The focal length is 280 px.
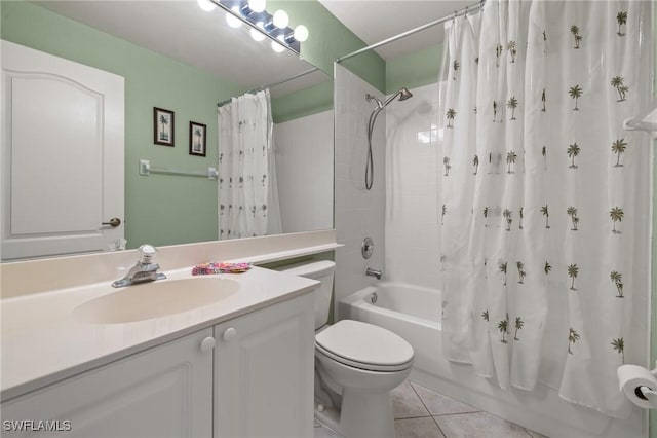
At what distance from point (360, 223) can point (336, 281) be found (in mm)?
524

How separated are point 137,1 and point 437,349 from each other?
2145 millimetres

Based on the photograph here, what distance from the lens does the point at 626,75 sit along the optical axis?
1136mm

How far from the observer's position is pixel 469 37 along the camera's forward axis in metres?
1.51

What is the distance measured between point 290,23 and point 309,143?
68 cm

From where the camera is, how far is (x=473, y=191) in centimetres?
148

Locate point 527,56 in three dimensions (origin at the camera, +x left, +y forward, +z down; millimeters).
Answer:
(-937, 1308, -767)

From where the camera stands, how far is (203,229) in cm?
120

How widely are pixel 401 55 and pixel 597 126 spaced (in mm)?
1580

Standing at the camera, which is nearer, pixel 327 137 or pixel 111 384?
pixel 111 384

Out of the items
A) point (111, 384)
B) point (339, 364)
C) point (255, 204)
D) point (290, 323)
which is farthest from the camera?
point (255, 204)

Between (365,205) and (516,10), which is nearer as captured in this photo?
(516,10)

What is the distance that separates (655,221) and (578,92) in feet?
2.06

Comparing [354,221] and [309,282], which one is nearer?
[309,282]

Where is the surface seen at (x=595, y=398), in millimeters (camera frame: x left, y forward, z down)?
(-1162, 1205, 778)

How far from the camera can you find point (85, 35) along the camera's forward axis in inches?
35.1

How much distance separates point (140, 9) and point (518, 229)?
186 cm

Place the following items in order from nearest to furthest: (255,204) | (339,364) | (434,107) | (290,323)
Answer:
(290,323) < (339,364) < (255,204) < (434,107)

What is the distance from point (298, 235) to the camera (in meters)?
1.64

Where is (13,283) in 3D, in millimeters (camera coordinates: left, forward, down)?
(868, 765, 177)

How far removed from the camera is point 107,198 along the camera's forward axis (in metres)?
0.96

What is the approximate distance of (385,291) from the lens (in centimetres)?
232

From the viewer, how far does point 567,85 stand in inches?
50.1
